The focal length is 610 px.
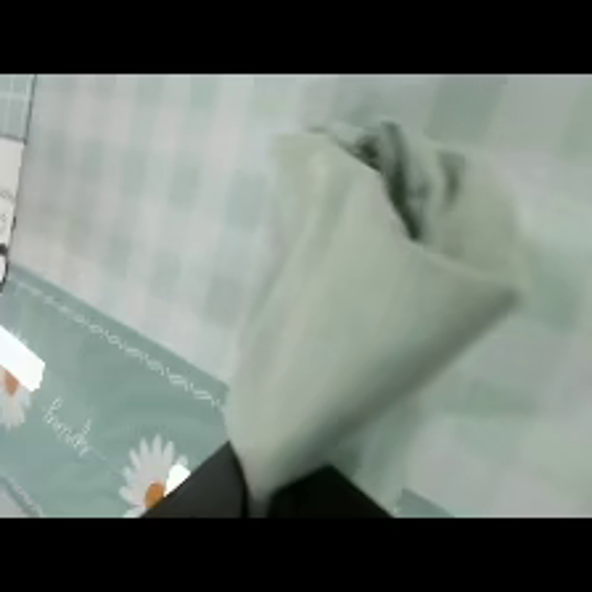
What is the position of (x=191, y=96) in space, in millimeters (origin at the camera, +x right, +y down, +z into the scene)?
(-55, -194, 505)

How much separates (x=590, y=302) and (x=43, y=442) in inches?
23.55

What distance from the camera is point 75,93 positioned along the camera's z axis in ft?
2.10

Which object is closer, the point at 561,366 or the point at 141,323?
the point at 561,366

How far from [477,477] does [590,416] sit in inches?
2.84

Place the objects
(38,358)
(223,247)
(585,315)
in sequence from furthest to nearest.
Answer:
(38,358) → (223,247) → (585,315)

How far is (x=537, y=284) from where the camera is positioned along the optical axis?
1.038 ft

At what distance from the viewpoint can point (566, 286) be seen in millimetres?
307

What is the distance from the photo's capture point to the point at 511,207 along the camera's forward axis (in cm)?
32.3

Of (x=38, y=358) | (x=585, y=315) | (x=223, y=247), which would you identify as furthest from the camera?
(x=38, y=358)

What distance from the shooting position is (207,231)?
1.633 ft

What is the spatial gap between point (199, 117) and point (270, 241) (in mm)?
134

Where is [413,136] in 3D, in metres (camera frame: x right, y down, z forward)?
(0.092, -0.113, 0.355)

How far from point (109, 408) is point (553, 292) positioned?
0.43 metres

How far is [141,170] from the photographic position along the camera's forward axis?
0.56m

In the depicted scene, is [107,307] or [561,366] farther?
[107,307]

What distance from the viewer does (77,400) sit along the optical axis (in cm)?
65.0

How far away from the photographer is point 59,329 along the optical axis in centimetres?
67.8

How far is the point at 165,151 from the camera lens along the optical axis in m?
0.53

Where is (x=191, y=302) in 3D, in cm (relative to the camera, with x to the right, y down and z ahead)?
(-5.6, -2.2, 51.5)

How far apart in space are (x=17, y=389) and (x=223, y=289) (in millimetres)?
396

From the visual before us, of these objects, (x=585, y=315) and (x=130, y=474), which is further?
(x=130, y=474)

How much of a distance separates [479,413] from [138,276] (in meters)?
0.34
